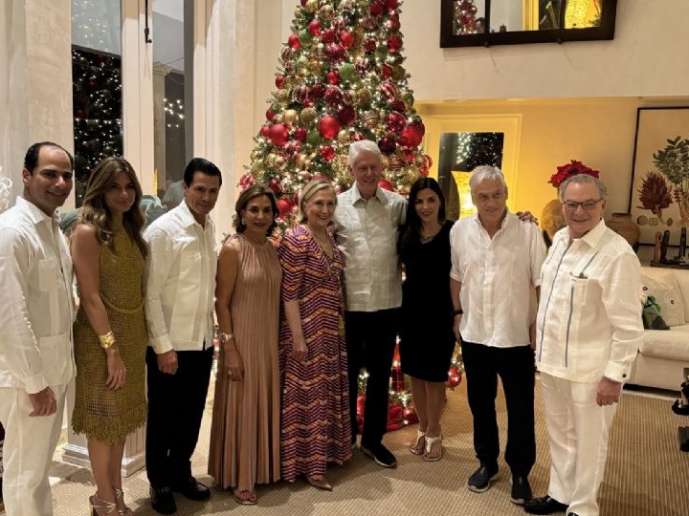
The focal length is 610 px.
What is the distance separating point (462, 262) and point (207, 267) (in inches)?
48.0

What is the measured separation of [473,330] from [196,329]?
128 centimetres

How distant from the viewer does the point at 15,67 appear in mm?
3145

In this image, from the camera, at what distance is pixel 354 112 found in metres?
3.81

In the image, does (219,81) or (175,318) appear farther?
(219,81)

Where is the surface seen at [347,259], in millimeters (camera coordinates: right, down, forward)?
(15, 7, 3064)

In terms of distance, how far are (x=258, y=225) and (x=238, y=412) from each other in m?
0.87

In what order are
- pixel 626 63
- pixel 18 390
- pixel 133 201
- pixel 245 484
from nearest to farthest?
pixel 18 390 → pixel 133 201 → pixel 245 484 → pixel 626 63

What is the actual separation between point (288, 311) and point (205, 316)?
1.31ft

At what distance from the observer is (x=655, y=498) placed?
121 inches

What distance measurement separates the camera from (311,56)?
154 inches

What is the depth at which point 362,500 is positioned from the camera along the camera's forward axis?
9.53 ft

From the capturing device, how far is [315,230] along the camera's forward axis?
2.86 meters

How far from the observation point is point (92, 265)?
2203 mm

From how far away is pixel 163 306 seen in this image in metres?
2.50

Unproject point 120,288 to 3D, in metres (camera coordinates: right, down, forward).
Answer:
(-0.87, 0.12, 2.31)

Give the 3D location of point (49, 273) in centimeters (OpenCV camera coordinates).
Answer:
(-100, 5, 201)

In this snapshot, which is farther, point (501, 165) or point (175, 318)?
point (501, 165)

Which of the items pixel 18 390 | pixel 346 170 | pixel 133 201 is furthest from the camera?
pixel 346 170

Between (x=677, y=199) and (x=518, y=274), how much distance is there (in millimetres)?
3555

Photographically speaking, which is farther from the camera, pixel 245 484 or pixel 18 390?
pixel 245 484

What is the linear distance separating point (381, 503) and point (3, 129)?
9.08 ft

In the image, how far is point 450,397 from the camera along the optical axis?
14.6ft
